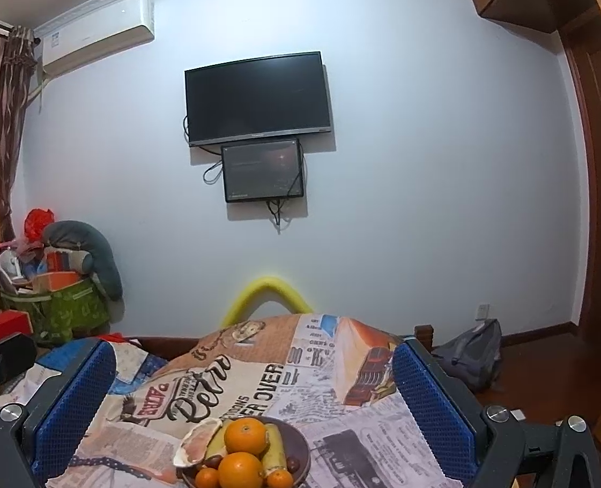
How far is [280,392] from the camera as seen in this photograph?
2.196ft

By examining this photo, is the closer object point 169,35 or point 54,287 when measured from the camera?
point 54,287

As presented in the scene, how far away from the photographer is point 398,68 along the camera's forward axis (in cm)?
156.5

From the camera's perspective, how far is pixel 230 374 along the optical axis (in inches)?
28.51

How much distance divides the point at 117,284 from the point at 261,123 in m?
1.19

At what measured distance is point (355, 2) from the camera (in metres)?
1.51

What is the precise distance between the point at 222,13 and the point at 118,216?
1354 millimetres

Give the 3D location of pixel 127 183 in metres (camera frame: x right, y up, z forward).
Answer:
(-0.977, 0.355, 1.690)

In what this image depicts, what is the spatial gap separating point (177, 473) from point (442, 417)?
18.30 inches

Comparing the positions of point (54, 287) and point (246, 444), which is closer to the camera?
point (246, 444)

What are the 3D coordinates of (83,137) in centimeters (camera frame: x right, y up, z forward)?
(-131.4, 67.8, 166.2)

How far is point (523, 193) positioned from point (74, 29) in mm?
2948

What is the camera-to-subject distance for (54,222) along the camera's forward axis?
5.196 ft

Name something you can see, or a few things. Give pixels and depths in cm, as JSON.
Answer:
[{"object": "newspaper-print cloth", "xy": [155, 411], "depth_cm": 52.9}, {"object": "backpack", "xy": [471, 357], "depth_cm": 138.3}, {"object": "dark round plate", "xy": [301, 437], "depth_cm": 46.2}]

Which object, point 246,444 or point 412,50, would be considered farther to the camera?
point 412,50

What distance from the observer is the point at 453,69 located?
1.55m

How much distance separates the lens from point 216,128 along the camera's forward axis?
1.56m

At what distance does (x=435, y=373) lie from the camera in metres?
0.10
